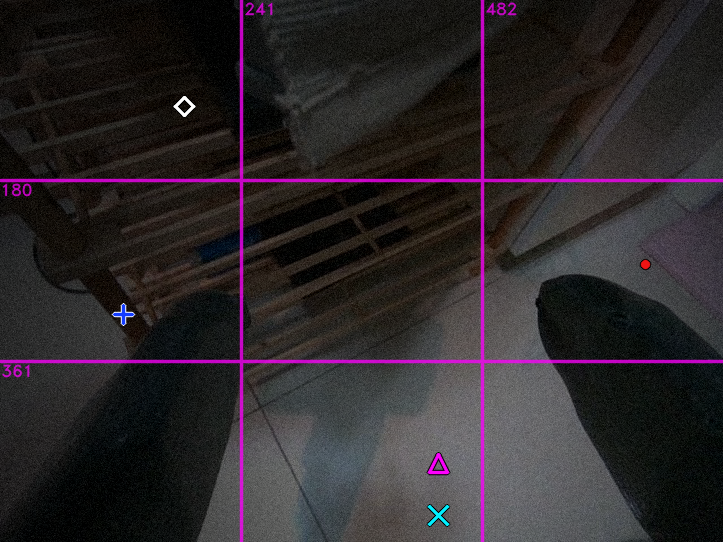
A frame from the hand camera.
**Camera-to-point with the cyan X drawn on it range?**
26.1 inches

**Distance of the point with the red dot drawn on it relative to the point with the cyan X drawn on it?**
25.2 inches

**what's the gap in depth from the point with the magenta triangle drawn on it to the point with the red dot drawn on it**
8.1 inches

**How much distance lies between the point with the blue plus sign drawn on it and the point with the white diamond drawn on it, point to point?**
7.8 inches

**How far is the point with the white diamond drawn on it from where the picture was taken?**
16.0 inches

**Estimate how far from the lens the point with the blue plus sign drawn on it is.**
16.4 inches

